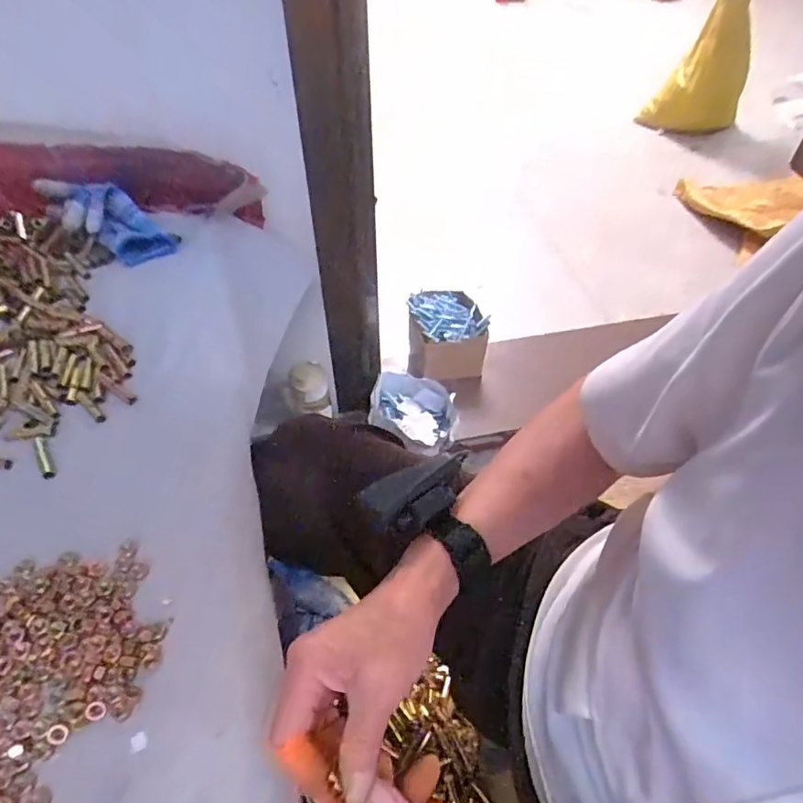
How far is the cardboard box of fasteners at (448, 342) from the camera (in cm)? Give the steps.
Opposite edges: (448, 290), (448, 383)
Real size: about 19.9 cm
Size in pixels = 383 - 290 = 93 px
Focal length: about 550 px
Distance = focal length * real size / size in pixels = 550 * 19.9 / 93 = 117.7 cm
